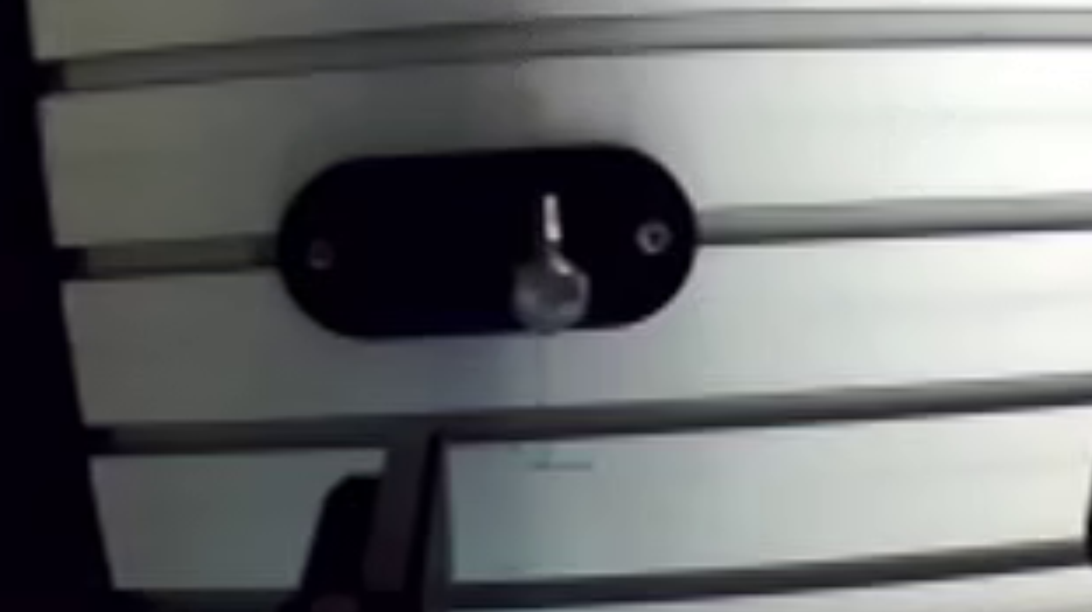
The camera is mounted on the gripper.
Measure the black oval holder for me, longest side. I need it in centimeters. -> around 10.5cm
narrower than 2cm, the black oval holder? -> nope
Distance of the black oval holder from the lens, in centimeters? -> around 32.6cm
